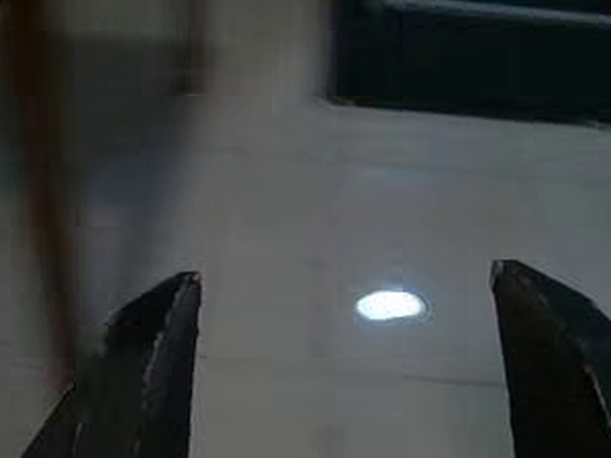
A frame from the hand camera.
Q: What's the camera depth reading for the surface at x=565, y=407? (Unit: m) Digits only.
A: 0.088
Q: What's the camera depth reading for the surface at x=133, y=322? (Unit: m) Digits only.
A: 0.095
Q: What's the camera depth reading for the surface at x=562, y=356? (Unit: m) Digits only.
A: 0.089
